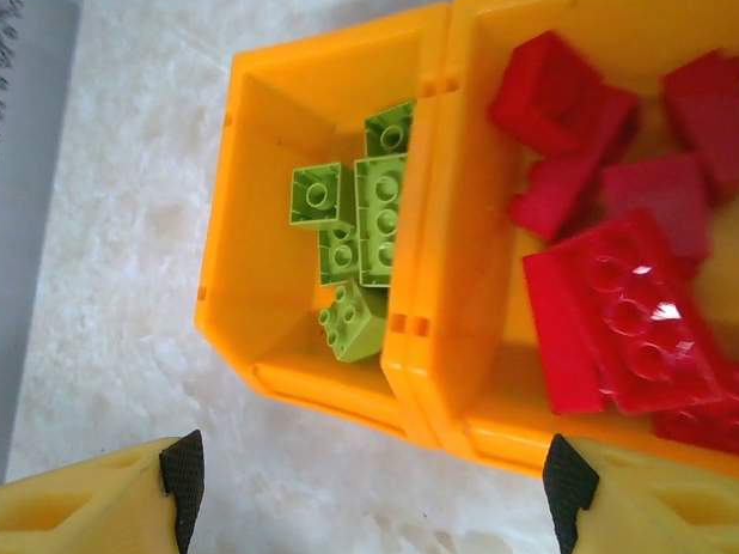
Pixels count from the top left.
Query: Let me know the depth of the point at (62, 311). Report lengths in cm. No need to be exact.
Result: 47
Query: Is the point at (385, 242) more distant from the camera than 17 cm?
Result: Yes
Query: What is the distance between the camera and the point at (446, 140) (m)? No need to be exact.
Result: 0.17
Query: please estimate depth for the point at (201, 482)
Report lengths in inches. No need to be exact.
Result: 4
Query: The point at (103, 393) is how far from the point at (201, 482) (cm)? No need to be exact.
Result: 39
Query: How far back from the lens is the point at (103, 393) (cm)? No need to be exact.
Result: 42
